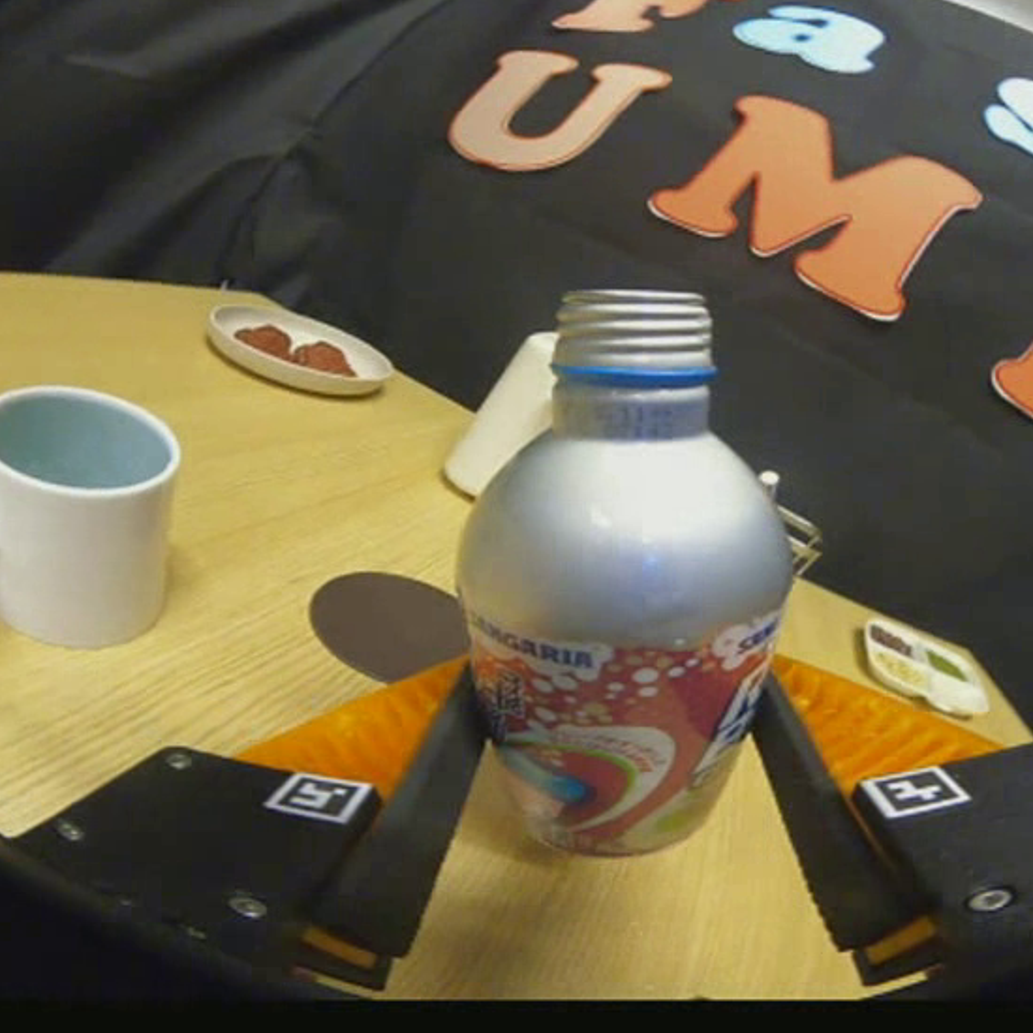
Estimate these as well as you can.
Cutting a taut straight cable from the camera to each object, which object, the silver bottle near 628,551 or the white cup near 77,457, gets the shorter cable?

The silver bottle.

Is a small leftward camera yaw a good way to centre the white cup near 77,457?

Yes.

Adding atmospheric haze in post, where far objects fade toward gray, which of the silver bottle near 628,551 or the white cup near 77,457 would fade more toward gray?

The white cup.

